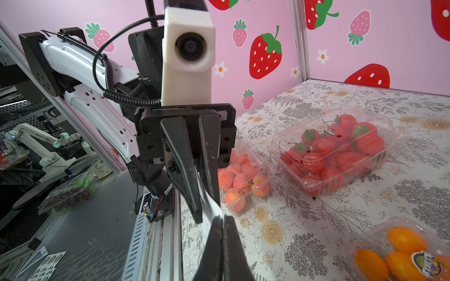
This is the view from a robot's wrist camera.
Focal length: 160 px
Quick check: does the strawberry box located at 338,144 need to move right to match the stationary gripper's horizontal position?
No
Horizontally in the frame, is the hand to the right or left of the sticker located at 328,131?
Left
Would the fingertips stop short of being level with the sticker located at 328,131 if the gripper moved 10 cm the way it points?
Yes
